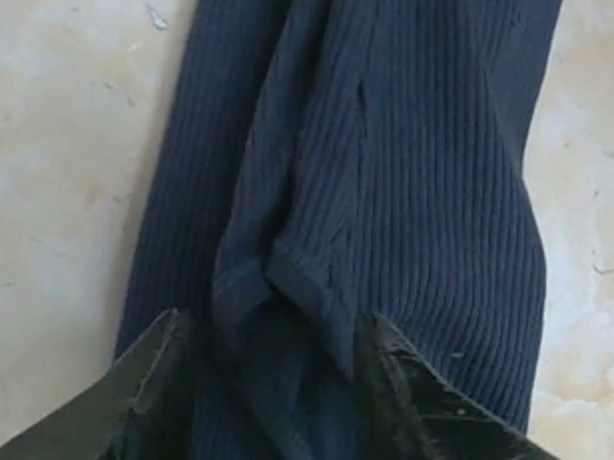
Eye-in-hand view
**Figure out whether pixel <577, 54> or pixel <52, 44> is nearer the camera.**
pixel <52, 44>

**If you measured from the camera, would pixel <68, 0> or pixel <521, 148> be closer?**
pixel <68, 0>

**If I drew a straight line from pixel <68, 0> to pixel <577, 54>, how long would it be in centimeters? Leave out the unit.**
12.8

